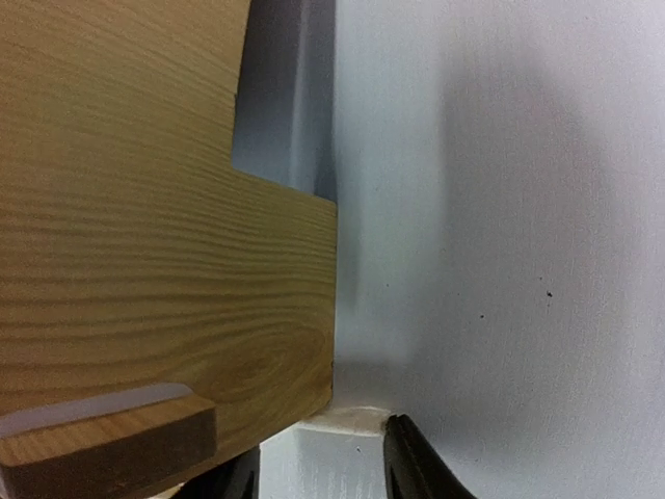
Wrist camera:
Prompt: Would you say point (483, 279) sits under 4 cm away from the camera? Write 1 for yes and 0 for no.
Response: 0

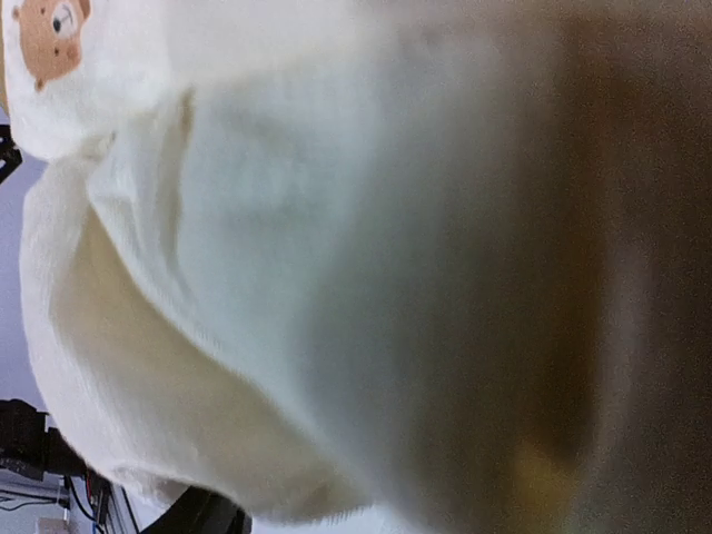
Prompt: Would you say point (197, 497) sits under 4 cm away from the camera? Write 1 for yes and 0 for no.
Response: 0

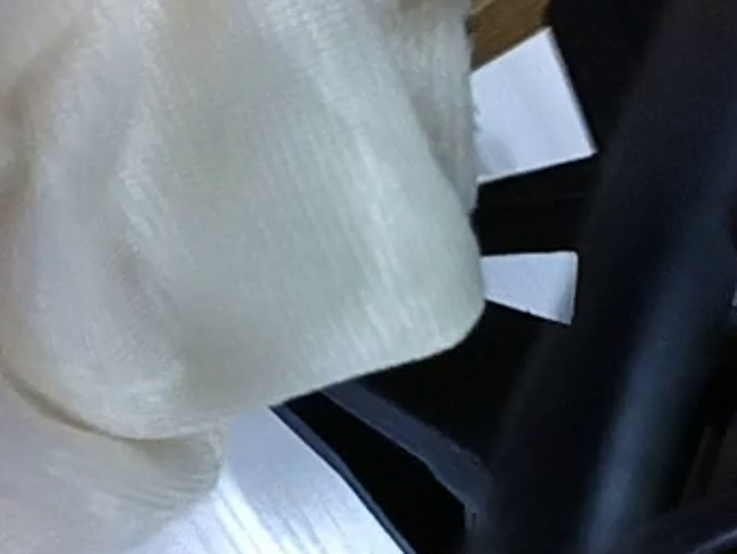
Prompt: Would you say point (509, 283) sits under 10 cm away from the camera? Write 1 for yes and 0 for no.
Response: 0

